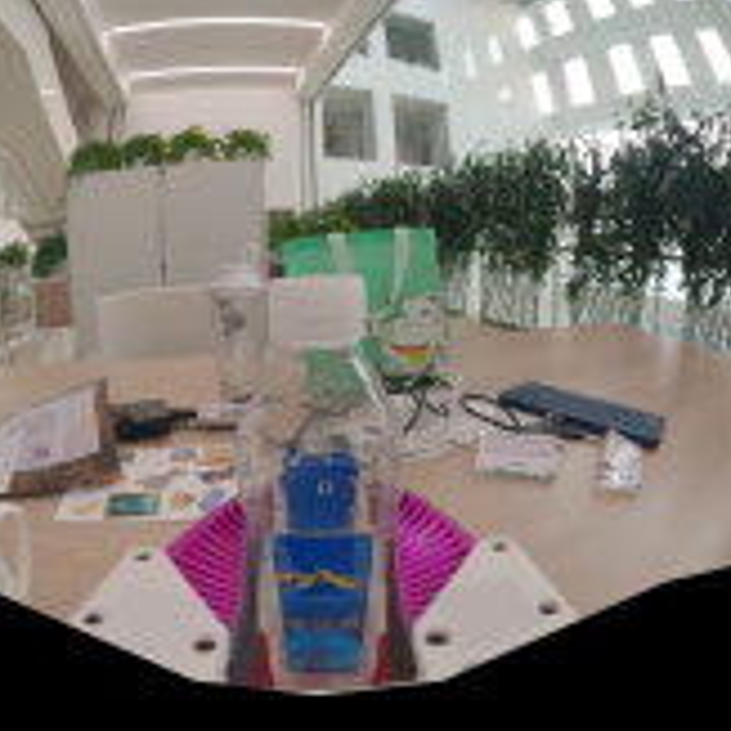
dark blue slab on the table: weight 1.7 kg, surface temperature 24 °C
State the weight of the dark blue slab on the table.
1.7 kg
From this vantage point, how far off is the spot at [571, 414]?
I'd estimate 19.3 inches.
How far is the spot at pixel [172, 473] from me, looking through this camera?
About 14.9 inches from the camera.
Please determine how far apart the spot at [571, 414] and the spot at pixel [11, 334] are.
147.9 inches or so.
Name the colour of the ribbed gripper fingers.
Magenta
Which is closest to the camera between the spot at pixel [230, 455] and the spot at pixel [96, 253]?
That would be the spot at pixel [230, 455].
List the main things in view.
Clear bottle, tote bag, tumbler, sticker sheet, cables, dark blue slab, small packets, table, plants, chair
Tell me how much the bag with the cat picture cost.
Can't tell from the photo.
